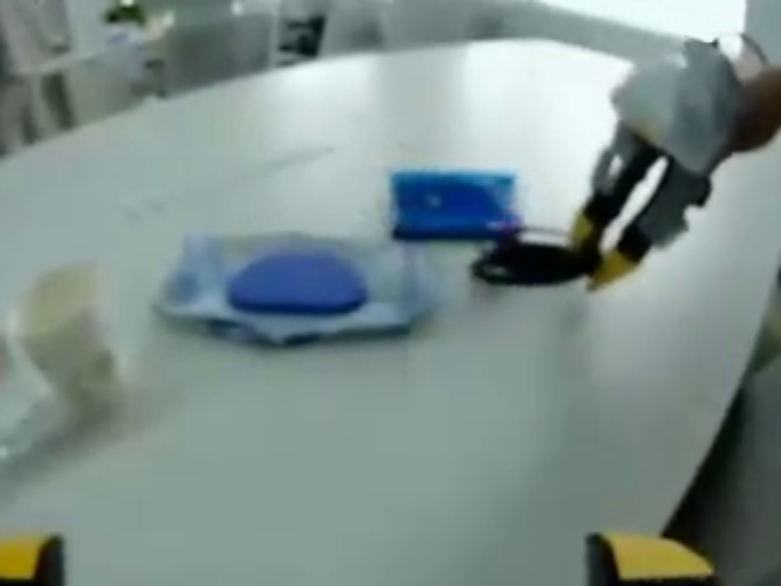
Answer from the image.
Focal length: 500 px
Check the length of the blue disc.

10.5 cm.

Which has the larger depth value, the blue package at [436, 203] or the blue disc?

The blue package.

